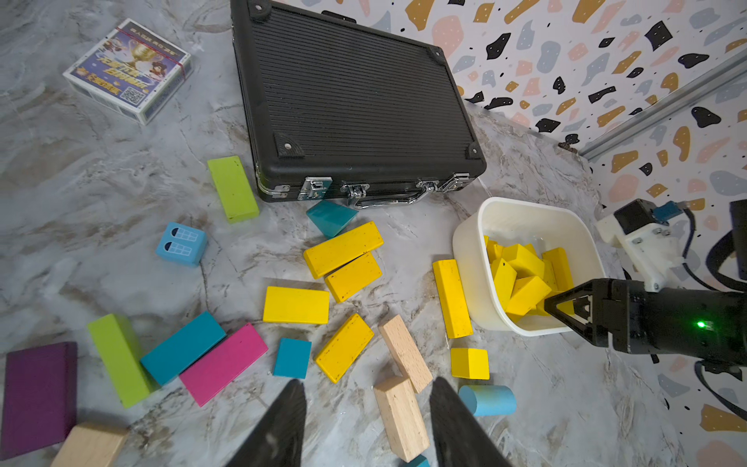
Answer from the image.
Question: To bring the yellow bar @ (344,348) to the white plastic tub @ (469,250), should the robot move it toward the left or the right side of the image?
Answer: Right.

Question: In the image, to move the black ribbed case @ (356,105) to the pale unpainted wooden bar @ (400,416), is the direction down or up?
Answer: Down.

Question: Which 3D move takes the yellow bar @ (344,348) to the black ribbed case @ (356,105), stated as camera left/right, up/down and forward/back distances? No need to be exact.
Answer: Right by 0.01 meters, up by 0.24 meters, forward by 0.04 meters.

